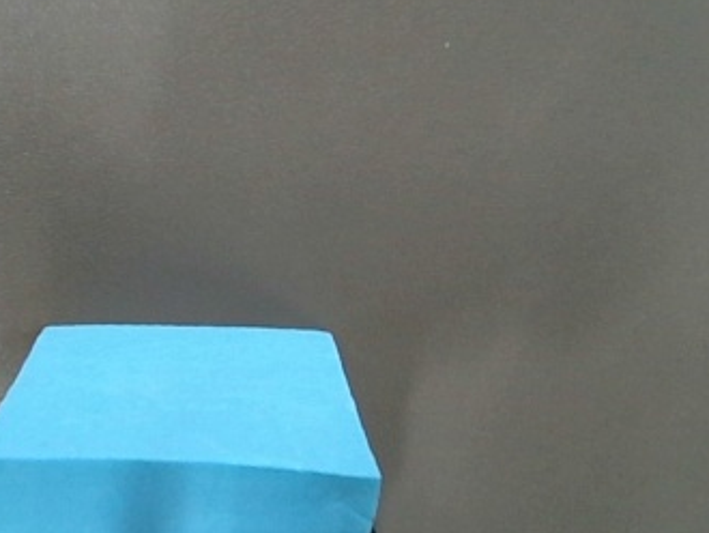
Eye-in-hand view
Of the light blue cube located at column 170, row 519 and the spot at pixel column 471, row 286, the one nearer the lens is the light blue cube located at column 170, row 519.
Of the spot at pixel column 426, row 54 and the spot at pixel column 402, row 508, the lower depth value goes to the spot at pixel column 426, row 54.
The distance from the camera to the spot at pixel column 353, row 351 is 18.1 cm.
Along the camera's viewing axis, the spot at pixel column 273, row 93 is 16.3 cm out.
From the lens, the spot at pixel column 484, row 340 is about 18.5 cm away.
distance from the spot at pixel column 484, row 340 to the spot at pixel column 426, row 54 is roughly 6.2 cm
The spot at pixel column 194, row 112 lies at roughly 16.2 cm from the camera.
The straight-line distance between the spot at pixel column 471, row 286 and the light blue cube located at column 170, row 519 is 8.6 cm.
